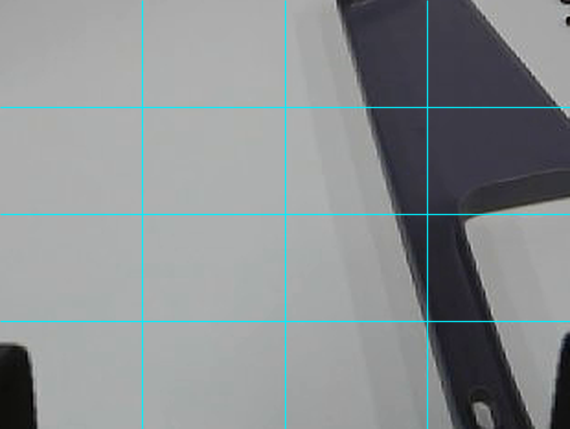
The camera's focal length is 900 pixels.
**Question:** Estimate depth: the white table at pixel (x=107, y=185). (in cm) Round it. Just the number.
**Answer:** 49

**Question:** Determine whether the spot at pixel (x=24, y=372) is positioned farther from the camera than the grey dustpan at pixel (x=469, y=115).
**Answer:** no

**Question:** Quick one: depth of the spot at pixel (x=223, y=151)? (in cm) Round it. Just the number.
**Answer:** 49

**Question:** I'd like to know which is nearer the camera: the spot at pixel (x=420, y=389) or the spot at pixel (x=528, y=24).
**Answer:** spot at pixel (x=420, y=389)

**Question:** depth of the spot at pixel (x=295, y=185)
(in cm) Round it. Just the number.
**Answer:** 47

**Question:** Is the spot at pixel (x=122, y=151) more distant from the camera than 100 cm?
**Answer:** no

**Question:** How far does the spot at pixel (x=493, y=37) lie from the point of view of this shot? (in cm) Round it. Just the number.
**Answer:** 52

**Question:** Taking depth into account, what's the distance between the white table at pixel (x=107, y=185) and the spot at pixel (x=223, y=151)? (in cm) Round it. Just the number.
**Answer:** 6

